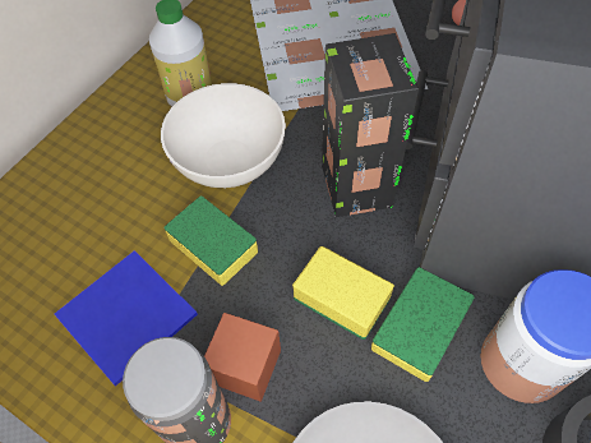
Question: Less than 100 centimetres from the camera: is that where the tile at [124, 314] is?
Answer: Yes

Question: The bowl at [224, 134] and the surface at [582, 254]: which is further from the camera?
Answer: The bowl at [224, 134]

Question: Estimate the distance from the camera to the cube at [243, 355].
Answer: About 51.9 centimetres

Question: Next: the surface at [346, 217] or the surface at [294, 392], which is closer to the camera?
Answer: The surface at [294, 392]

